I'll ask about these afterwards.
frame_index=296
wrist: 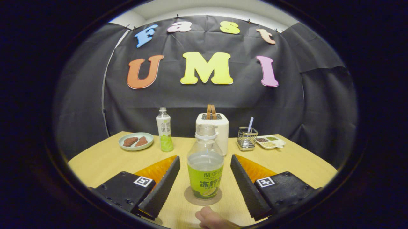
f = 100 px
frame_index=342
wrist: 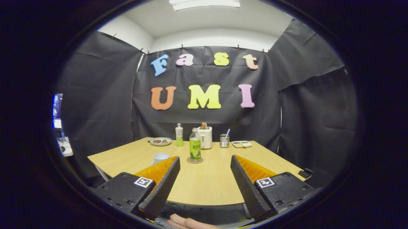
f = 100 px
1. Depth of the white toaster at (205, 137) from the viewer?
75.1 centimetres.
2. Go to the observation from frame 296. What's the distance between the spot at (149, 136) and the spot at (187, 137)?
24.7 centimetres.
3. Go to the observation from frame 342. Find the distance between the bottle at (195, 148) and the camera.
53.8 centimetres.
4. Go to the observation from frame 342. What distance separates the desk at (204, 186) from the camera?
29.1 centimetres.
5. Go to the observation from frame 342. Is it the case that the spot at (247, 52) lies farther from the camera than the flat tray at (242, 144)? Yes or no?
Yes.
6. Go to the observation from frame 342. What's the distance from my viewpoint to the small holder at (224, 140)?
80.2 centimetres.
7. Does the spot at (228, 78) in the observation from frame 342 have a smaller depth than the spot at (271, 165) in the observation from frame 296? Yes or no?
No.
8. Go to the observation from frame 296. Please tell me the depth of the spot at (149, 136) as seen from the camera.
52.7 centimetres.
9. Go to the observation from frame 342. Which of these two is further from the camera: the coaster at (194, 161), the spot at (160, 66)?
The spot at (160, 66).
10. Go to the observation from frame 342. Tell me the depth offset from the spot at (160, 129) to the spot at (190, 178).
-70.4 centimetres.
